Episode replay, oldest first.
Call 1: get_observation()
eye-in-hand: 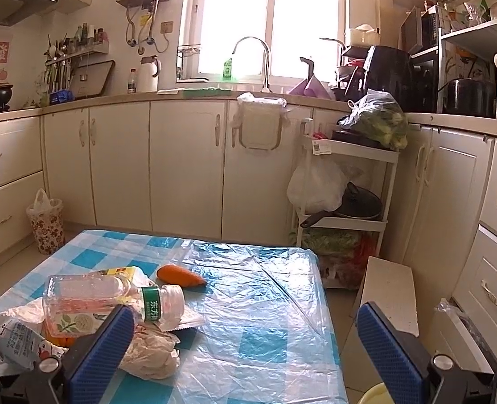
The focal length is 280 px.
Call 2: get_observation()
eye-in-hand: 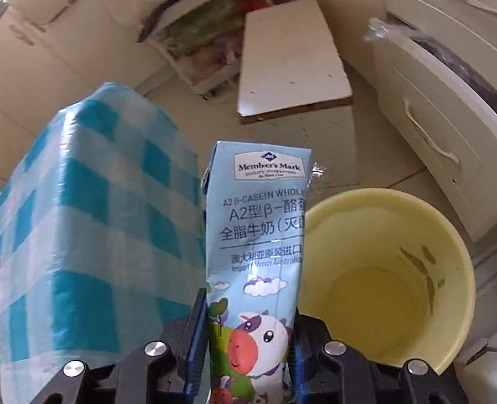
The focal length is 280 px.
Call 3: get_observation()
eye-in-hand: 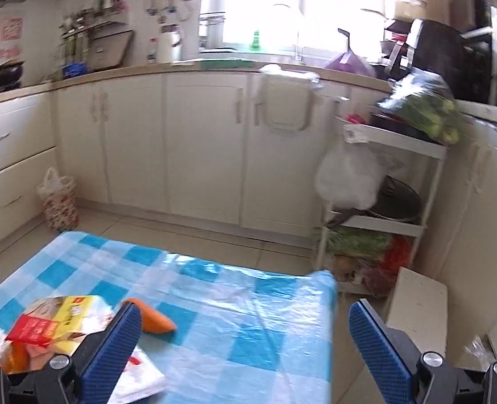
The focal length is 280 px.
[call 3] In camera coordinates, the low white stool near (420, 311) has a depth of 544 mm.
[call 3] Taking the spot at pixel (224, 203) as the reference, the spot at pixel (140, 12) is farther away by 192 mm.
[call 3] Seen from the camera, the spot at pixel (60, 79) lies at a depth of 1182 mm.
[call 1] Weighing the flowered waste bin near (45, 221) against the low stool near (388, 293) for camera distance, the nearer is the low stool.
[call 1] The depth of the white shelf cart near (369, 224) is 987 mm.
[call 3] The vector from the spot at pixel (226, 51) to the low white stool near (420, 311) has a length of 1595 mm.
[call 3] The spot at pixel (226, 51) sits 1471 mm from the camera.
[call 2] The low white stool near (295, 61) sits 403 mm from the camera.
